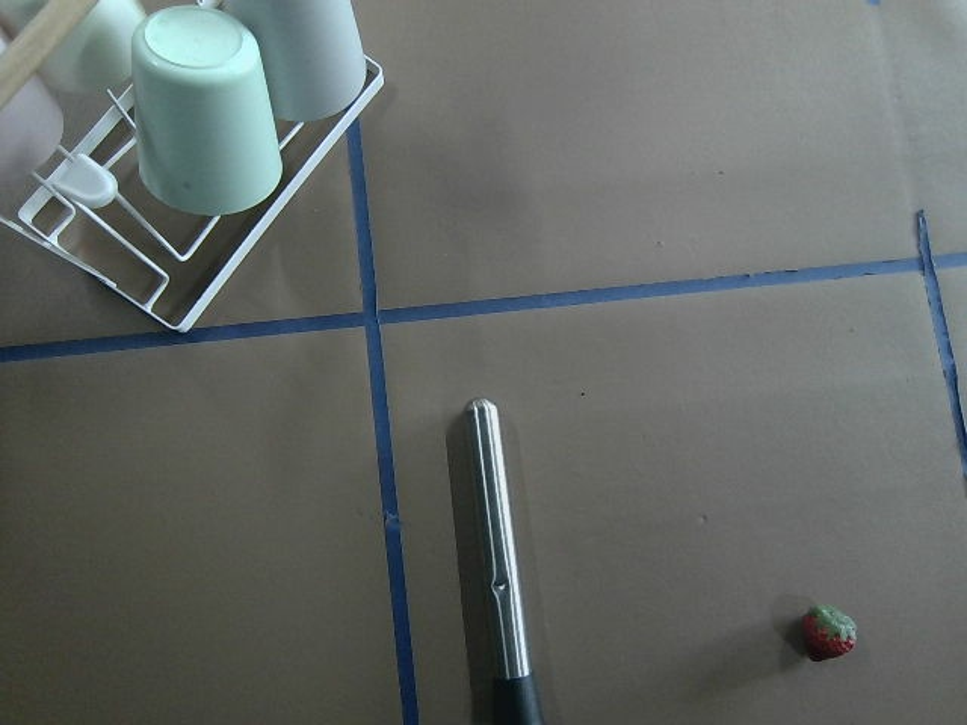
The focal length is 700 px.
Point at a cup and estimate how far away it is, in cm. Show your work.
Position in the image: (209, 159)
Endpoints: (137, 116), (269, 103)
Size in pixels = sqrt((269 - 137)^2 + (116 - 103)^2) = 133 px
Actual size ≈ 6.4 cm
Distance from the camera = focal length * actual size / size in pixels = 700 * 6.4 / 133 = 33.7 cm
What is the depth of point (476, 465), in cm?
44.9
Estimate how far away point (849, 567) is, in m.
0.470
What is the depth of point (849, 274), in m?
0.500
